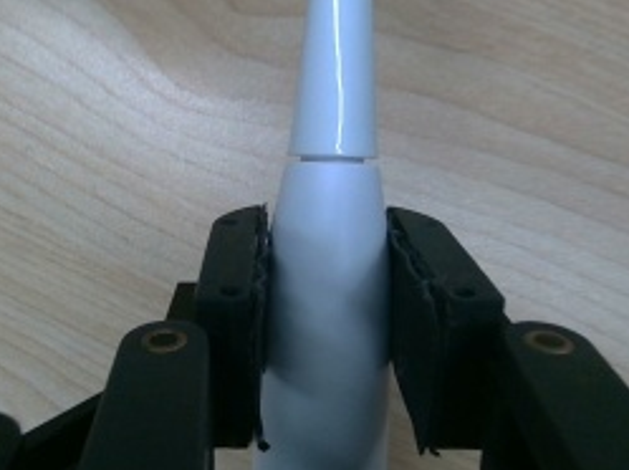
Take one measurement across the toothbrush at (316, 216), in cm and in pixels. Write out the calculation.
Real span ~ 1.8 cm
Endpoints: (274, 215), (383, 220)
Span in the image = sqrt((383 - 274)**2 + (220 - 215)**2) = 109 px
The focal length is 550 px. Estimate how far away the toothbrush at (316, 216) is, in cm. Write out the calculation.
Distance = focal length * real span / span in the image = 550 * 1.8 / 109 = 9.1 cm
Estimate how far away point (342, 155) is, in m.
0.088
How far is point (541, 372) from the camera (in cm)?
6.4
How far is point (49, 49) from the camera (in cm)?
14.4
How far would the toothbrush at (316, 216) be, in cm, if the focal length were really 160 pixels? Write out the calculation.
Distance = focal length * real span / span in the image = 160 * 1.8 / 109 = 2.6 cm
